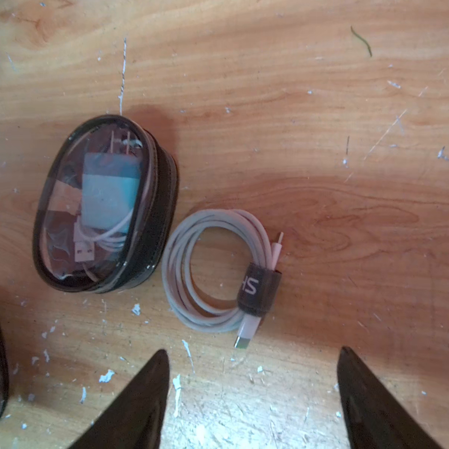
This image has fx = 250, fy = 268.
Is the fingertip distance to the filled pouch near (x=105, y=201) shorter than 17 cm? Yep
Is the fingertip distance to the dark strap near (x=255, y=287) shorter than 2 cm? Nope
